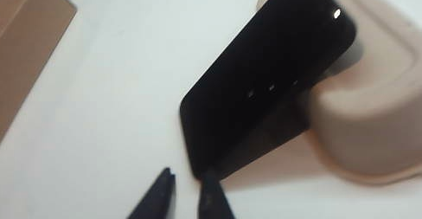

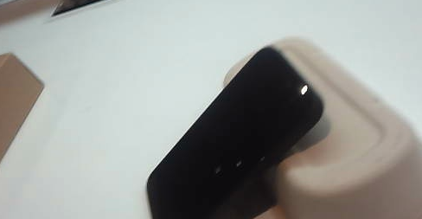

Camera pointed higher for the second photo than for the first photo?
yes

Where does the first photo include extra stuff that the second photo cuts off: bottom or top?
bottom

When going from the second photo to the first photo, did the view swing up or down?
down

